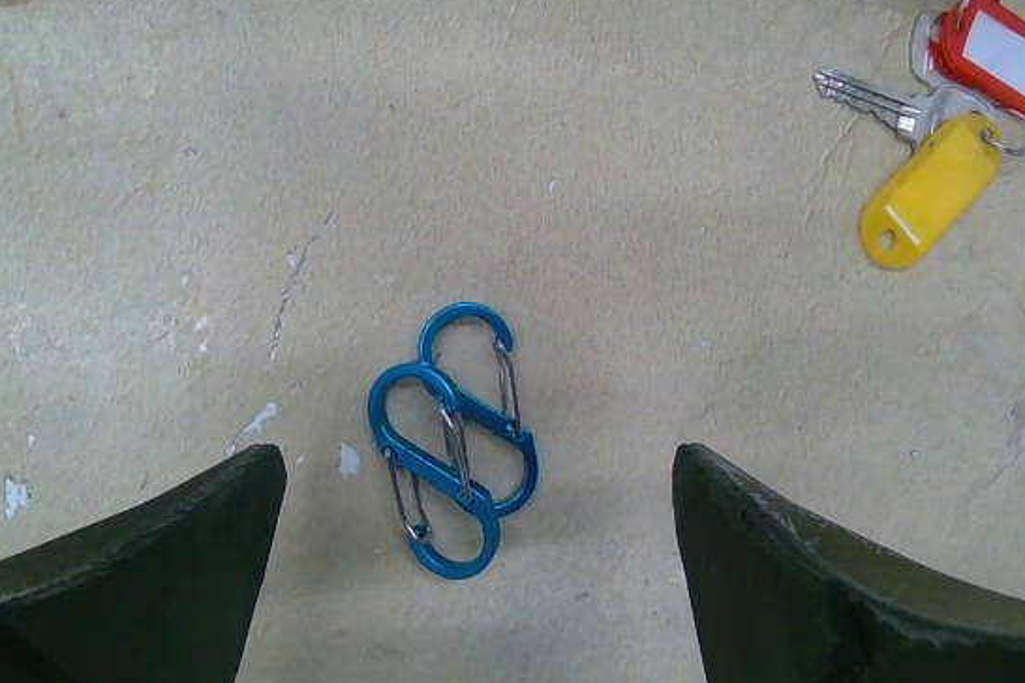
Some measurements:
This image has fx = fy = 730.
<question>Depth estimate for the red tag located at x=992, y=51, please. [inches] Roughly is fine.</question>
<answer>8 inches</answer>
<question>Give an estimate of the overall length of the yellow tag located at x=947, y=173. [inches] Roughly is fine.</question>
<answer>2 inches</answer>
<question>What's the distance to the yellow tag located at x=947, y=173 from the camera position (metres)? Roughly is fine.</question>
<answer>0.19 metres</answer>
